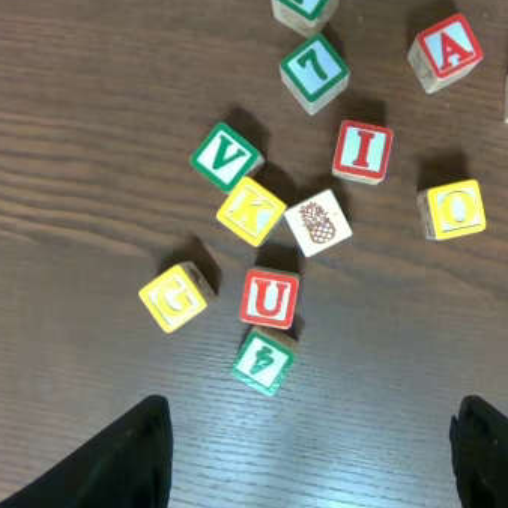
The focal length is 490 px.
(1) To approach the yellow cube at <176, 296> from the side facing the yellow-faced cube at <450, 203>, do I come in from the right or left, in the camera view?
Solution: Right.
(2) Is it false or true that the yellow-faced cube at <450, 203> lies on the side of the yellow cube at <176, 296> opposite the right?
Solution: False.
